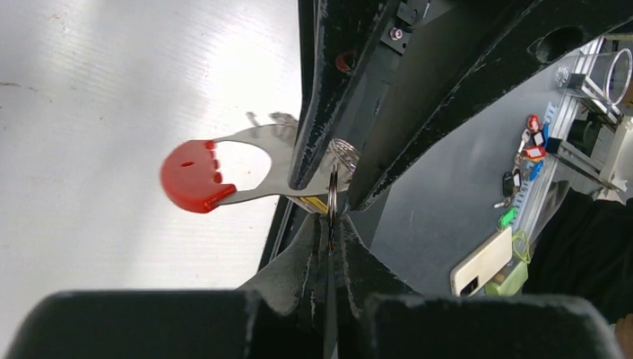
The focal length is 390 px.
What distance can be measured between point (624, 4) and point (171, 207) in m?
0.340

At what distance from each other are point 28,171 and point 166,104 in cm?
10.7

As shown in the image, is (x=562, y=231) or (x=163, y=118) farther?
(x=562, y=231)

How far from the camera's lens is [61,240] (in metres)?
0.308

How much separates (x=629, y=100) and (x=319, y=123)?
3753mm

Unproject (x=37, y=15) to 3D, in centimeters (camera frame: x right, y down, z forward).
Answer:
(-18.6, -10.9, 26.5)

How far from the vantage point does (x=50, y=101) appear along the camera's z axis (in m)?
0.281

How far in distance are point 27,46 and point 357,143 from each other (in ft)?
1.005

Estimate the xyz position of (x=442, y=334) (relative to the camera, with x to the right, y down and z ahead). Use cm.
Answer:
(1.0, 1.2, 3.1)

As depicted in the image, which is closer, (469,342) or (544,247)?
(469,342)

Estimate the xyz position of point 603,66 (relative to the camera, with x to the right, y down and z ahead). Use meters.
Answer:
(0.522, -0.204, 0.671)

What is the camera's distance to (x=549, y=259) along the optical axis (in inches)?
37.03

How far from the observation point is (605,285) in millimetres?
862

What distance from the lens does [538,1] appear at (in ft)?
0.238

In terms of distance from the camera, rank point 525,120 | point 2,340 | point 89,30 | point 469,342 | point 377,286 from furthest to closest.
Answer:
point 525,120 → point 2,340 → point 89,30 → point 377,286 → point 469,342

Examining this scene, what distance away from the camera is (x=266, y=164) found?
1.279 feet

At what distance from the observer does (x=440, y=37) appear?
10.3 cm

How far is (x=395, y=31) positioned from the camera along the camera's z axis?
42.6 centimetres

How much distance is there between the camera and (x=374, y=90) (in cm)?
44.2

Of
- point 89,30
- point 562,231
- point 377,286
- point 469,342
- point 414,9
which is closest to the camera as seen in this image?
point 469,342

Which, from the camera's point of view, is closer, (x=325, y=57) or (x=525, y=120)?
(x=325, y=57)

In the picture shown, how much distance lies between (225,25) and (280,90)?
0.250 feet

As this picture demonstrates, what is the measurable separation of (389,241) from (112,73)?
0.381m
